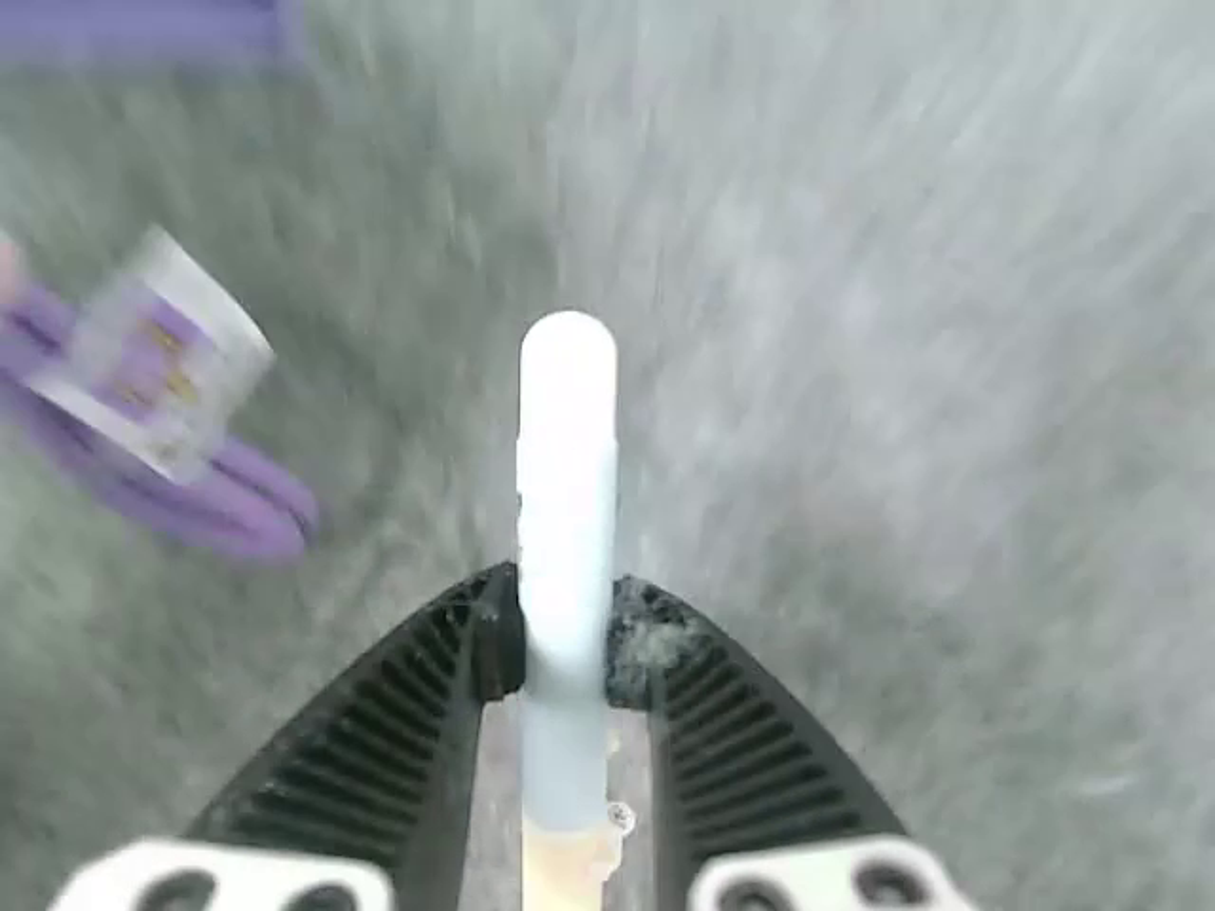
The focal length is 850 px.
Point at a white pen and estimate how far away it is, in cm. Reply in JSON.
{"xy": [566, 494], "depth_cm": 11.2}
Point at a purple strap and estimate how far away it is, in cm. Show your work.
Pixel: (181, 494)
Edge pixels: (61, 301), (308, 537)
Apparent span = √((308 − 61)² + (537 − 301)²) = 342 px
Physical span ≈ 8.2 cm
Distance from the camera = focal length × physical span / apparent span = 850 × 8.2 / 342 = 20.4 cm
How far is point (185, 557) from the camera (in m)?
0.201
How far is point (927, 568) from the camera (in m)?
0.213
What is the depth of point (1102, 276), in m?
0.225
